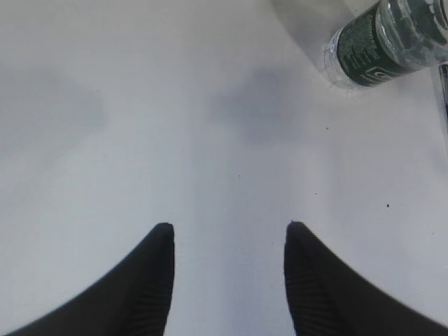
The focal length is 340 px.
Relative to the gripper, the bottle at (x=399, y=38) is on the right.
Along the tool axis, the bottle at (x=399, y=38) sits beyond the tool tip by 139 millimeters.
